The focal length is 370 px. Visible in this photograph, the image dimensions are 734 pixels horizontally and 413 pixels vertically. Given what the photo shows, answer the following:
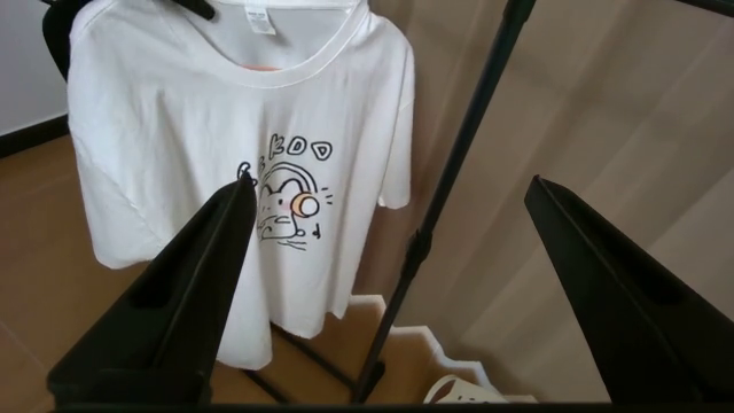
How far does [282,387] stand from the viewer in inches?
43.46
